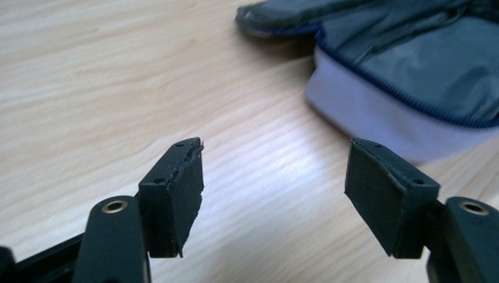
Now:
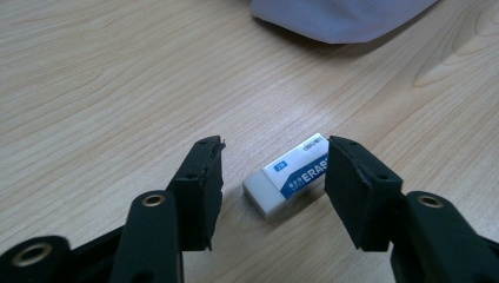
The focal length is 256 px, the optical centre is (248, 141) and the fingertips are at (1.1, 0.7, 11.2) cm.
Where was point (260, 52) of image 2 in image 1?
[310, 144]
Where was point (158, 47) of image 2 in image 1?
[209, 120]
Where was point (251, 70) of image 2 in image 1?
[299, 164]
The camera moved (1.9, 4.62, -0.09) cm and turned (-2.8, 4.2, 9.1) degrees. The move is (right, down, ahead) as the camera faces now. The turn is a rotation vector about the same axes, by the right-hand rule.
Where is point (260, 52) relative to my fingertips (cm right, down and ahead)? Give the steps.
In image 1: (310, 144)
Lens distortion: small
Corrected for the turn = (310, 144) rotated by (2.8, -4.2, -9.1) degrees = (289, 123)
Disparity in y = 123 - 52 = 71 px
Pixels from centre = 123 - 141 = -18 px
Depth = (focal length * move down - pixels from centre * move ahead) / disparity = (256 * 4.62 - (-18) * (-0.09)) / 71 = (1182.72 - 1.62) / 71 = 1181.1 / 71 = 16.6 cm
Right of the camera = (x - centre x) * depth / focal length = (260 - 248) * 16.6 / 256 = 0.8 cm
Down from the camera = (y - centre y) * depth / focal length = (52 - 141) * 16.6 / 256 = -5.8 cm
From the fingertips = (right, down, depth) - fingertips = (0.8, -5.8, 16.6) - (1.1, 0.7, 11.2) = (-0.3, -6.5, 5.4) cm
Between the fingers? no
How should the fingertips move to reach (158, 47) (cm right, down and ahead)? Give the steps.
In image 1: (209, 120)
Lens distortion: small
Corrected for the turn = (209, 120) rotated by (2.8, -4.2, -9.1) degrees = (185, 115)
Disparity in y = 115 - 47 = 68 px
Pixels from centre = 115 - 141 = -26 px
Depth = (focal length * move down - pixels from centre * move ahead) / disparity = (256 * 4.62 - (-26) * (-0.09)) / 68 = (1182.72 - 2.34) / 68 = 1180.38 / 68 = 17.4 cm
Right of the camera = (x - centre x) * depth / focal length = (158 - 248) * 17.4 / 256 = -6.1 cm
Down from the camera = (y - centre y) * depth / focal length = (47 - 141) * 17.4 / 256 = -6.4 cm
From the fingertips = (right, down, depth) - fingertips = (-6.1, -6.4, 17.4) - (1.1, 0.7, 11.2) = (-7.2, -7.1, 6.2) cm
Between the fingers? no
